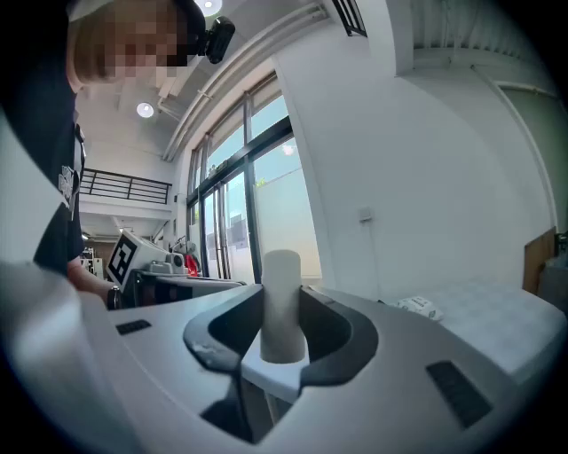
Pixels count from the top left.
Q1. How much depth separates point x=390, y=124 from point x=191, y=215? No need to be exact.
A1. approx. 244 cm

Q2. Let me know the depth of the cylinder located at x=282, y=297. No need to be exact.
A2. approx. 10 cm

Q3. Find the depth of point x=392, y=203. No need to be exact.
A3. approx. 71 cm

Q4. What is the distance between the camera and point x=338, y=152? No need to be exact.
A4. approx. 92 cm

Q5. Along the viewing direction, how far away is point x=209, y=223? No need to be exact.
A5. approx. 249 cm

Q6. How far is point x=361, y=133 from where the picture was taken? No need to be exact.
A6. approx. 82 cm

